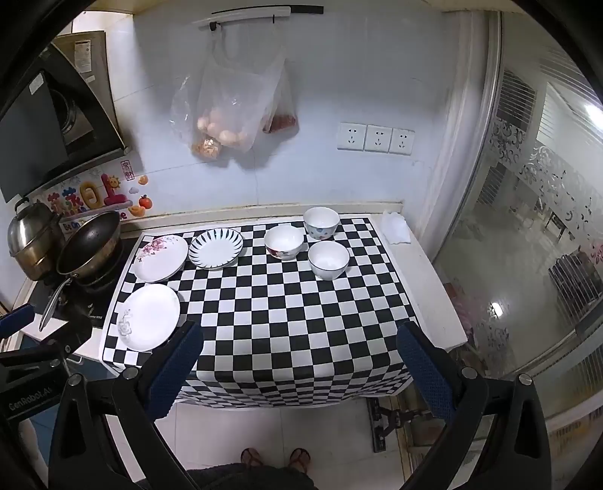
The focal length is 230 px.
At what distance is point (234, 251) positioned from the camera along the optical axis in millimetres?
708

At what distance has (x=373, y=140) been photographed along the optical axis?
65.8 cm

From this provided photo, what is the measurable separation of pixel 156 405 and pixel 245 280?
1.905 feet

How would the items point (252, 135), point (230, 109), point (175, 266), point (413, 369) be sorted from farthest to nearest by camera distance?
point (175, 266) → point (252, 135) → point (230, 109) → point (413, 369)

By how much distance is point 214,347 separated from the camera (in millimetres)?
487

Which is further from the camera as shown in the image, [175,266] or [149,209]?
[149,209]

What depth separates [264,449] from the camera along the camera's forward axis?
0.865 meters

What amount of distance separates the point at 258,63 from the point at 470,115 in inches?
23.17

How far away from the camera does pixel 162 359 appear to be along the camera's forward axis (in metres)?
0.075

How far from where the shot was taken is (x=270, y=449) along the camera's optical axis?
2.841ft

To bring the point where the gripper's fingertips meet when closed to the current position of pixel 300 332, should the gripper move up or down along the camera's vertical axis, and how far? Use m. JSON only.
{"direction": "down", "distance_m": 0.142}

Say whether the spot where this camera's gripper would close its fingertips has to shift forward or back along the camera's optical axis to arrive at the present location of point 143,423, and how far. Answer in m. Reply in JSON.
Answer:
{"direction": "back", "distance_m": 0.085}

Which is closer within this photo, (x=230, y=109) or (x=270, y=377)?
(x=270, y=377)

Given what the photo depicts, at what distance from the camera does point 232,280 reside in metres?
0.630

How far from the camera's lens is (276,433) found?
3.051 ft

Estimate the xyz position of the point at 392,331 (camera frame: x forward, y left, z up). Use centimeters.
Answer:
(51.9, -22.6, -18.3)

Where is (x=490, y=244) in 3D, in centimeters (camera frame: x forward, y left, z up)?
(53.2, -58.1, 3.6)

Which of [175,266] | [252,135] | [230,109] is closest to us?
[230,109]

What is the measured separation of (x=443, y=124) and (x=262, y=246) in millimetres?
726

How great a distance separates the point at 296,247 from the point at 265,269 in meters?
0.112

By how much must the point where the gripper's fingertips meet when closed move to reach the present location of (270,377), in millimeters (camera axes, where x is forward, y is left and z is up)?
(319, 65, -224)

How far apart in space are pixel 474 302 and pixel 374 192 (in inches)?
21.27

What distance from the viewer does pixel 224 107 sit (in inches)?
19.47

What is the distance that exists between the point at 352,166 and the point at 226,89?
0.469 m

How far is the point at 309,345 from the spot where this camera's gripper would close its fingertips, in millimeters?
407

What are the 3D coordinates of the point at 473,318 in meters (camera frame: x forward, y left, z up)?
(0.616, -0.598, -0.214)

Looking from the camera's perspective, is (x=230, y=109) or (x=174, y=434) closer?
(x=230, y=109)
